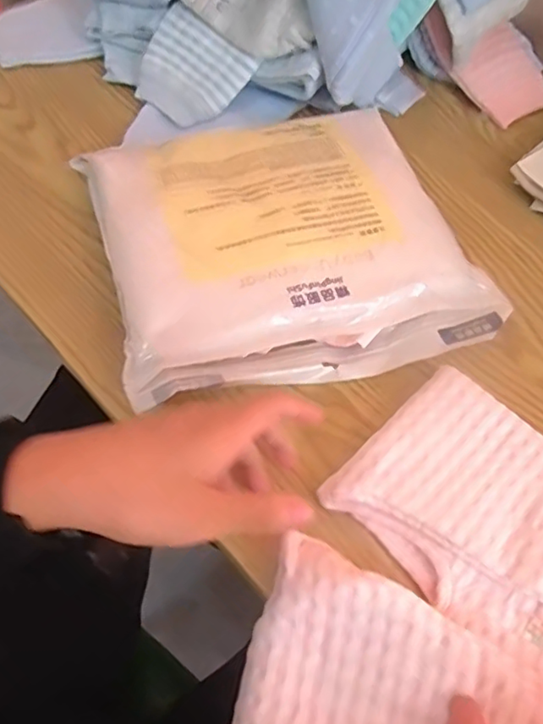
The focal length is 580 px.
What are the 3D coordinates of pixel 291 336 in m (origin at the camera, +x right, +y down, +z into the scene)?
(0.014, -0.019, 0.420)

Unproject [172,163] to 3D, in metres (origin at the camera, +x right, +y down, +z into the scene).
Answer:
(-0.082, -0.163, 0.476)

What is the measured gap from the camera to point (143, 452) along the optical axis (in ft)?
0.967

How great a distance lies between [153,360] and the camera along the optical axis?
0.393 metres

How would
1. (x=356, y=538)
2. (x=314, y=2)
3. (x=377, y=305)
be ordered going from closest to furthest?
1. (x=356, y=538)
2. (x=377, y=305)
3. (x=314, y=2)

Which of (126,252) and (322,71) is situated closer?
(126,252)

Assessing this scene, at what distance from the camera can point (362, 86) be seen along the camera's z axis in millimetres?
547

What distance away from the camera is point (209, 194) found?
0.453 metres

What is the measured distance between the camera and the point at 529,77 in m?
0.605

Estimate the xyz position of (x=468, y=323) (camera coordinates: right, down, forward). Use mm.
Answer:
(151, -30, 447)

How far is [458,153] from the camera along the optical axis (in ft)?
1.858

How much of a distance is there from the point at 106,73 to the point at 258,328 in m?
0.359

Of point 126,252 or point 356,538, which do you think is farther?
point 126,252

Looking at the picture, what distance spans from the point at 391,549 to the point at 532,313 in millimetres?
228

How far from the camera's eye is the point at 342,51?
497 millimetres

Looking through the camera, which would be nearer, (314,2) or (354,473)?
(354,473)

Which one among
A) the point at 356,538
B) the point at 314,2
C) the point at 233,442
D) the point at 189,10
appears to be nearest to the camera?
the point at 233,442

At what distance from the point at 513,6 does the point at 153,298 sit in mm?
458

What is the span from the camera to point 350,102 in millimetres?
544

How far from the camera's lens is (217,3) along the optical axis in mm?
543

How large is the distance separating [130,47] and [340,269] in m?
0.351

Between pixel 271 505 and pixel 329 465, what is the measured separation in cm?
11.2

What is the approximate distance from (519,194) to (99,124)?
40.9 centimetres
